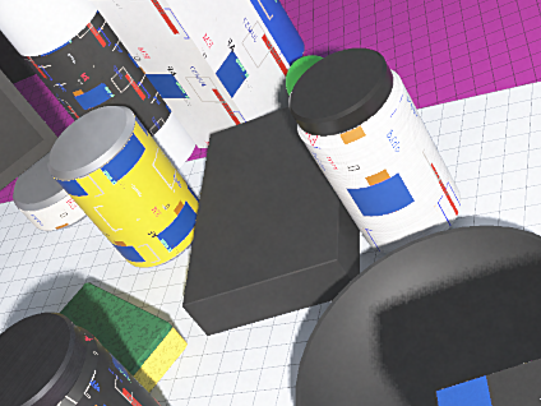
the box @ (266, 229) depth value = 71.4 centimeters
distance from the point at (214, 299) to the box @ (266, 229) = 6.0 centimeters
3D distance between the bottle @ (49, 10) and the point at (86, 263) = 20.6 centimeters
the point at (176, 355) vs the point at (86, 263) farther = the point at (86, 263)
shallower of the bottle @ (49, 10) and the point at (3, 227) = the bottle @ (49, 10)
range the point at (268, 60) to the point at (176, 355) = 25.3 centimeters
